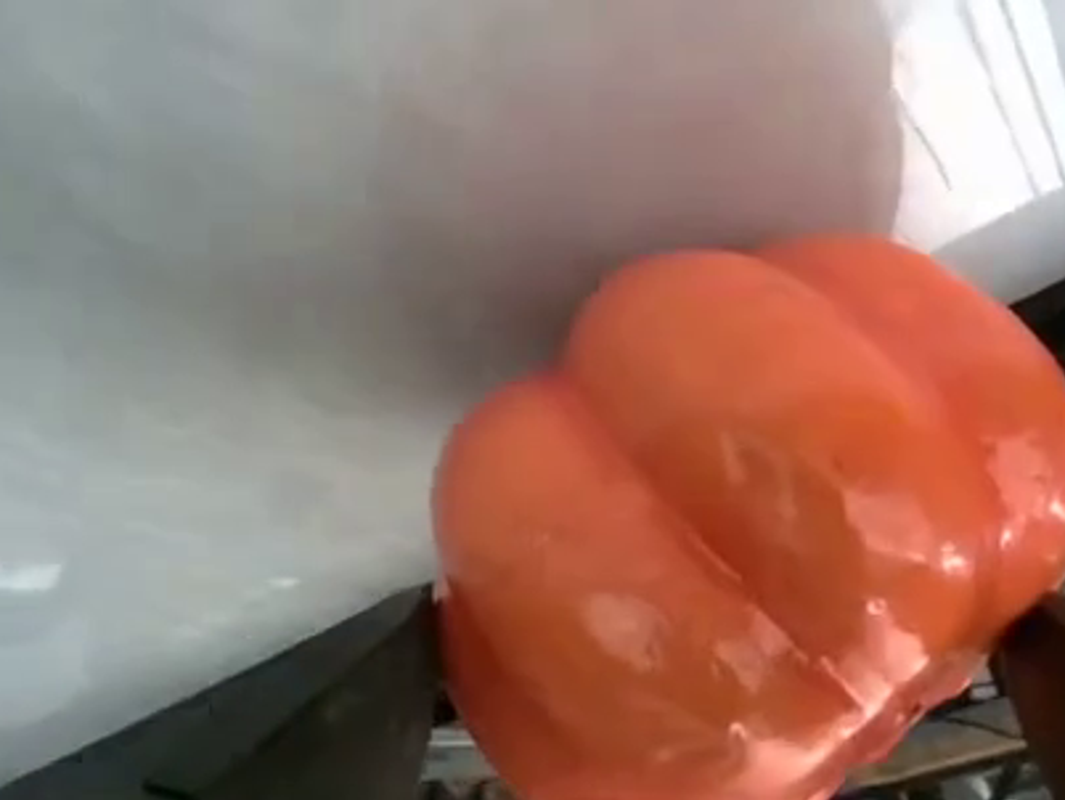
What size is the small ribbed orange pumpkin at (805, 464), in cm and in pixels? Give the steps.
True size ≈ 7.7 cm
Opposite edges: (496, 763), (982, 294)
Size in the image = √((982 − 496)² + (763 − 294)²) = 675 px
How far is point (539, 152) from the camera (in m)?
0.087
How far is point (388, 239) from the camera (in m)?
0.093
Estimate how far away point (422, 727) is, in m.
0.099
